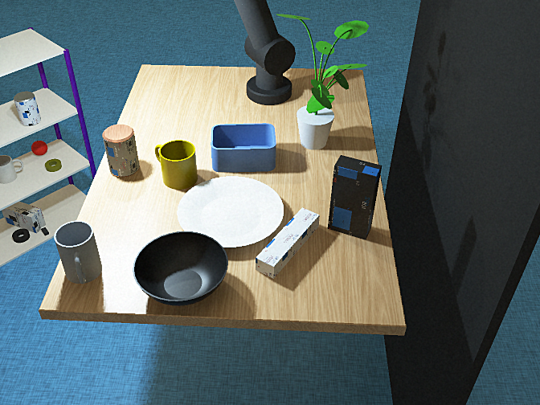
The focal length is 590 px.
(1) how far away is the box at <287, 243> from the camera in this shot
a) 0.68 meters
b) 2.15 meters
c) 1.21 meters
d) 3.82 meters
Solution: c
(2) I want to know how far the surface at <369, 363> is from the camera.
a) 2.02 meters
b) 1.11 meters
Solution: a
(3) Please tell me the depth of the bin at <243, 139> as seen from the camera.
a) 1.51 meters
b) 3.31 meters
Solution: a
(4) the camera and the bowl at <180, 267> less than 0.7 meters apart?
a) Yes
b) No
Solution: b
(5) Depth of the surface at <263, 132> from the viewer?
a) 1.50 meters
b) 2.94 meters
c) 5.76 meters
d) 11.28 meters
Solution: a
(6) Please compute the straight-line distance between the bowl at <180, 267> and the box at <287, 243>.
a) 0.06 meters
b) 0.03 meters
c) 0.22 meters
d) 0.12 meters
Solution: c
(7) Would you say the surface at <447, 143> sits under 2.7 meters away from the camera?
a) Yes
b) No
Solution: a
